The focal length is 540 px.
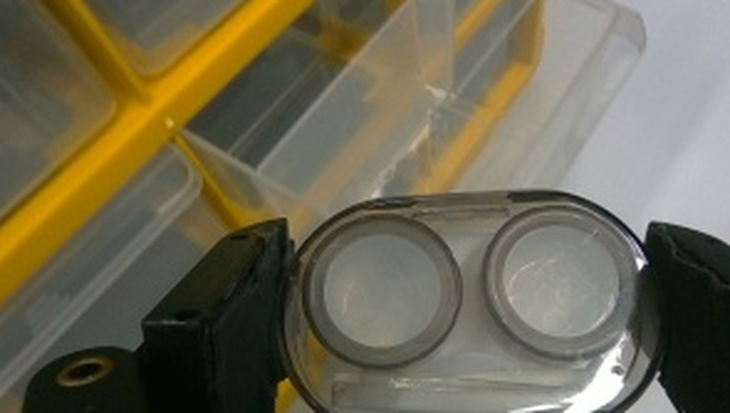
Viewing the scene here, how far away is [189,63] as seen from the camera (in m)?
0.16

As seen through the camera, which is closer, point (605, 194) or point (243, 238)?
point (243, 238)

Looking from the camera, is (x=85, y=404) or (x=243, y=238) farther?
(x=243, y=238)

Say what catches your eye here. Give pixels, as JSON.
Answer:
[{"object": "open drawer", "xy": [454, 92]}]

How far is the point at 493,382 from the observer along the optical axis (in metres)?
0.07

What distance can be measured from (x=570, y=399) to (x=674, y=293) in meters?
0.03

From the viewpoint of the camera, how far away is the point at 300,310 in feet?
0.26

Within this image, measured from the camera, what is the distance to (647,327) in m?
0.07

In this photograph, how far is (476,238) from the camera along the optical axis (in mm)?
78

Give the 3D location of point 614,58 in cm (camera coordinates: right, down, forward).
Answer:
(7.7, -4.6, 16.2)

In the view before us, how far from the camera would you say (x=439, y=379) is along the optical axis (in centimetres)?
7.3

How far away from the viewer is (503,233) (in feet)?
0.25

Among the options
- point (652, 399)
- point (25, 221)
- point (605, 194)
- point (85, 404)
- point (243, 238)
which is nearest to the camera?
point (85, 404)

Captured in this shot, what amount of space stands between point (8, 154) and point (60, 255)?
30 mm

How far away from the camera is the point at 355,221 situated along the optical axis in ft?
0.26

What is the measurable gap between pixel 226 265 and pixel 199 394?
2.1 cm

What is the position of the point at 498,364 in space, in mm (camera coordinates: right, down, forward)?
(19, 22, 72)

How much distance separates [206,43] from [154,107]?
0.99 inches
